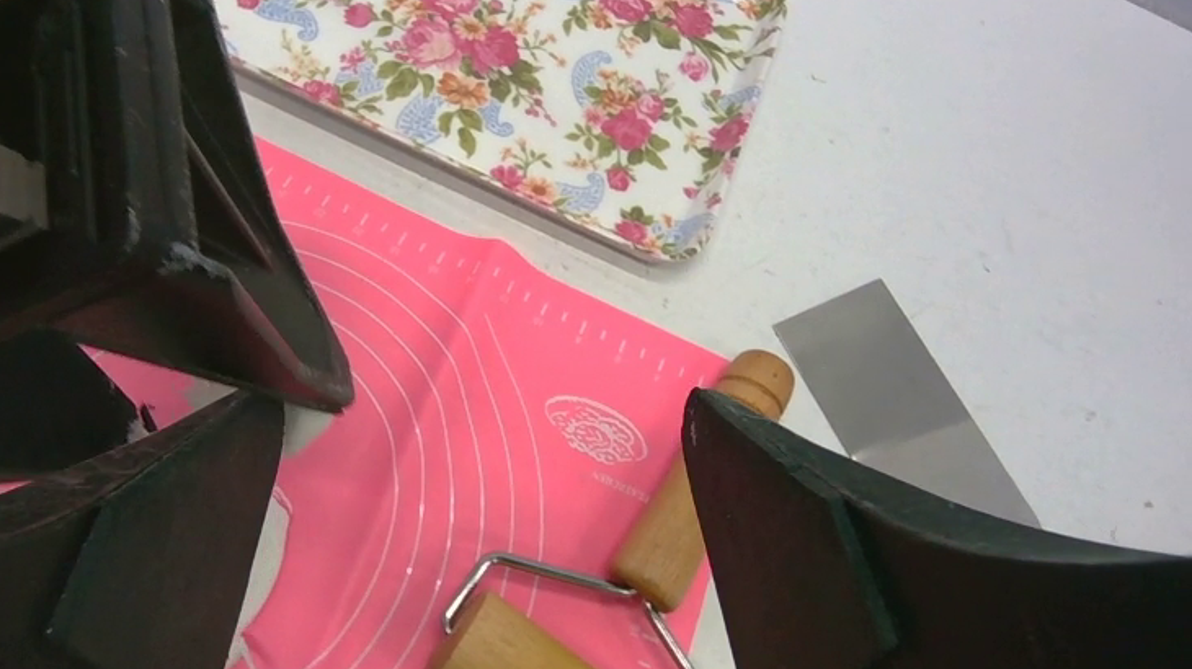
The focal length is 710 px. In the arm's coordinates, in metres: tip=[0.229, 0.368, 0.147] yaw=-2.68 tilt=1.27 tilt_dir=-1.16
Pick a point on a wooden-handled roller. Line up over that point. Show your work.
Wooden-handled roller: pixel (657, 560)
Going straight down, the gripper lands at: (425, 498)
Error right in the image ≈ 0.083 m
Error up in the image ≈ -0.024 m
Image right, in the arm's axes = (cos(yaw), sin(yaw)) = (cos(-2.68), sin(-2.68)) = (-0.895, -0.445)
Image up, in the arm's axes = (-sin(yaw), cos(yaw)) = (0.445, -0.895)
Move = error right × image right + error up × image up = 0.083 × (-0.895, -0.445) + (-0.024) × (0.445, -0.895) = (-0.085, -0.015) m
Goal = tip + move = (0.229, 0.368) + (-0.085, -0.015) = (0.144, 0.353) m
Length of the move = √((-0.085)² + (-0.015)²) = 0.086 m
Lined up before moving (within 0.02 m)? 0.086 ≥ 0.02, so no
